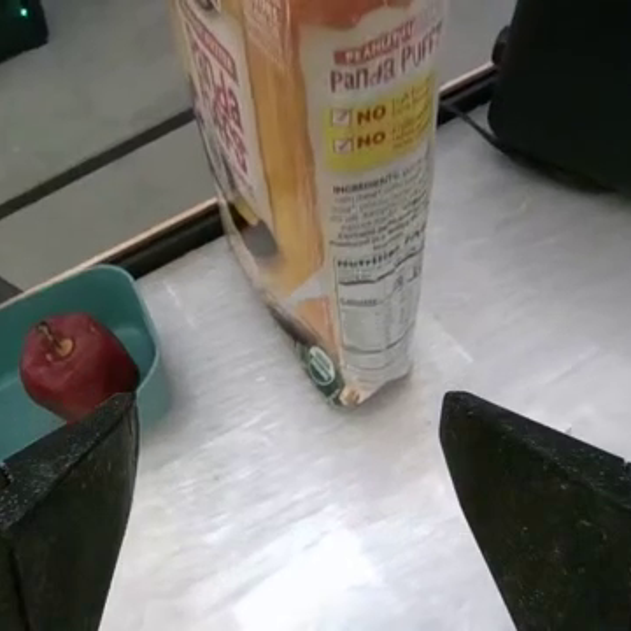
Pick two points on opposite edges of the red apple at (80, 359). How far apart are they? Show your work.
Real size ≈ 5.6 cm
Edge pixels: (25, 389), (116, 340)
Size in the image = √((116 − 25)² + (389 − 340)²) = 103 px
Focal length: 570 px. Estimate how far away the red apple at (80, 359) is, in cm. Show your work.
Depth = focal length × real size ÷ size in the image = 570 × 5.6 ÷ 103 = 31.0 cm
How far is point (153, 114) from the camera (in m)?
1.901
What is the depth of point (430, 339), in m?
0.376
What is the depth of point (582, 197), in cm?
41.6
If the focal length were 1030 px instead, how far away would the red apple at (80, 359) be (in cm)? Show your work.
Depth = focal length × real size ÷ size in the image = 1030 × 5.6 ÷ 103 = 56.0 cm
